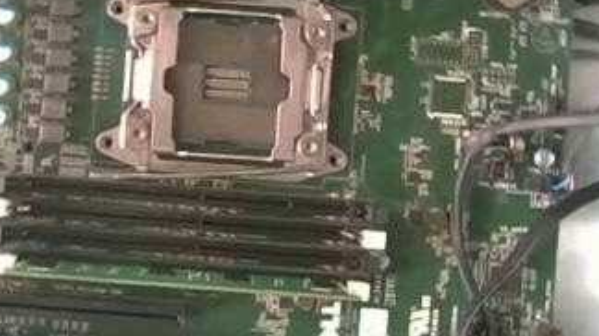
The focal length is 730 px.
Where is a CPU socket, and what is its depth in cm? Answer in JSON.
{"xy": [230, 69], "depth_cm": 30.0}
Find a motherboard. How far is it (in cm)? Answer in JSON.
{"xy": [180, 93], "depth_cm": 29.9}
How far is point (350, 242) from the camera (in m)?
0.30
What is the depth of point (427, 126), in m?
0.30
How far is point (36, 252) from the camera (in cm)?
29.6
